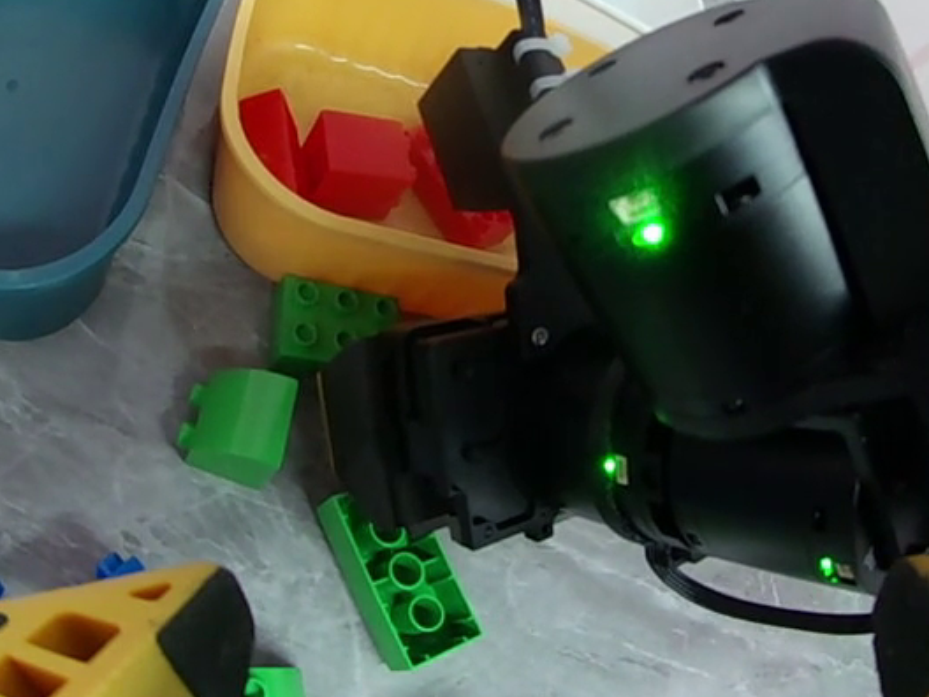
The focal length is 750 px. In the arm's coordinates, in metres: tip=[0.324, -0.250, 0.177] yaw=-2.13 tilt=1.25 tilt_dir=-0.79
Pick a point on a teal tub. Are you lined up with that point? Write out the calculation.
Teal tub: at (43, 67)
Going straight down, the gripper lands at: (290, 667)
Gap right in the image ≈ -0.163 m
Gap up in the image ≈ 0.198 m
Image right, in the arm's axes = (cos(yaw), sin(yaw)) = (cos(-2.13), sin(-2.13)) = (-0.531, -0.848)
Image up, in the arm's axes = (-sin(yaw), cos(yaw)) = (0.848, -0.531)
Move = gap right × image right + gap up × image up = -0.163 × (-0.531, -0.848) + 0.198 × (0.848, -0.531) = (0.254, 0.033) m
New position = tip + move = (0.324, -0.250) + (0.254, 0.033) = (0.578, -0.217) m
Length of the move = √(0.254² + 0.033²) = 0.256 m
Lined up (within 0.02 m)? 0.256 ≥ 0.02, so no
